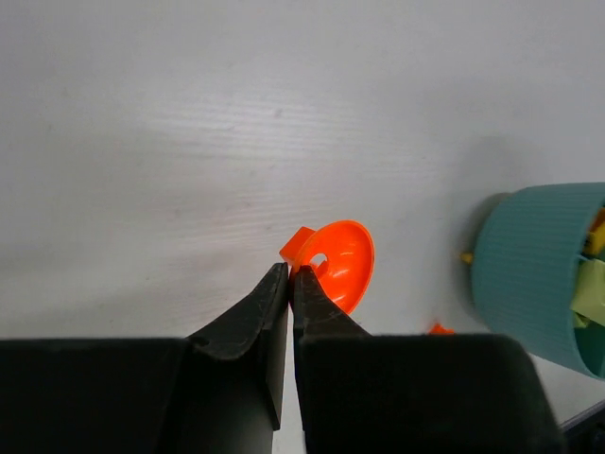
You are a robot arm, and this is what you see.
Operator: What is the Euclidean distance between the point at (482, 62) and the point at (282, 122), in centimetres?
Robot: ~19.9 centimetres
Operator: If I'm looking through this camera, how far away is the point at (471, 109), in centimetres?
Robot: ~31.3 centimetres
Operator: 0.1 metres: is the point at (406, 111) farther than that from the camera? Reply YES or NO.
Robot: YES
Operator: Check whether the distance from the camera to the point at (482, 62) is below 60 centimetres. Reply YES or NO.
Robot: YES
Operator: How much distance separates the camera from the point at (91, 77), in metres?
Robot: ~0.187 metres
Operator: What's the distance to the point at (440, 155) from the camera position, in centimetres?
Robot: ~30.1 centimetres
